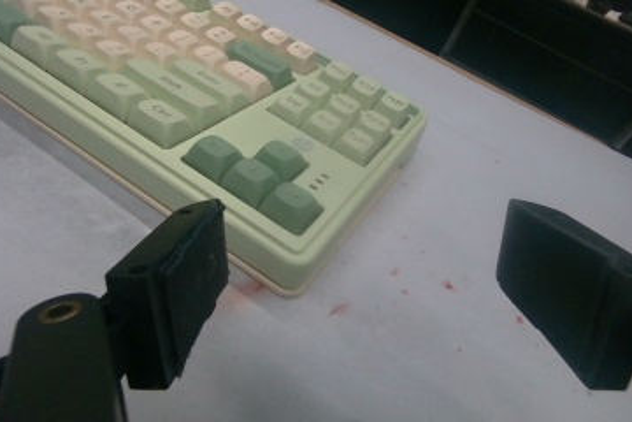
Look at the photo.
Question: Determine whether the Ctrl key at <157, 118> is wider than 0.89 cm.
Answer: Yes

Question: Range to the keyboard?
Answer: 16.6 cm

